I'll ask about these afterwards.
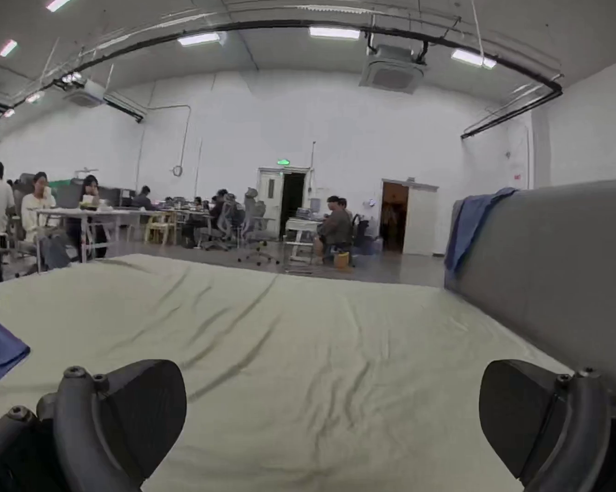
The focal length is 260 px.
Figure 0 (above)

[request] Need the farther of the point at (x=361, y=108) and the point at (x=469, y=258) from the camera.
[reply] the point at (x=361, y=108)
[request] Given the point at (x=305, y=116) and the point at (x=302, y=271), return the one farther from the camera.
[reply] the point at (x=305, y=116)
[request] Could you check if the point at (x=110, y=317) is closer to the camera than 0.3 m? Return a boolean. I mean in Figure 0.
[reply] false
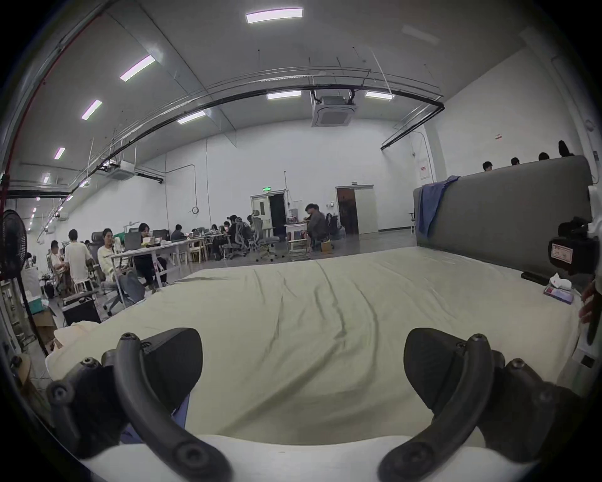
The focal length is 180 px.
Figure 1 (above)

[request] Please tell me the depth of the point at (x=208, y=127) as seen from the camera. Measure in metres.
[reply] 5.86 m
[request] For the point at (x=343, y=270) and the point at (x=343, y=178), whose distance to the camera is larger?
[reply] the point at (x=343, y=178)
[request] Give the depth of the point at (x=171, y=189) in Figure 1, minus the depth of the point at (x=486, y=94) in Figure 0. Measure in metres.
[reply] 1.08 m
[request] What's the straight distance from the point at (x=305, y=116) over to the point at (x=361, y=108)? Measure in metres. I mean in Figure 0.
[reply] 1.61 m
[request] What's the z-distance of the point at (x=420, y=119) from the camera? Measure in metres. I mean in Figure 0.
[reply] 6.59 m
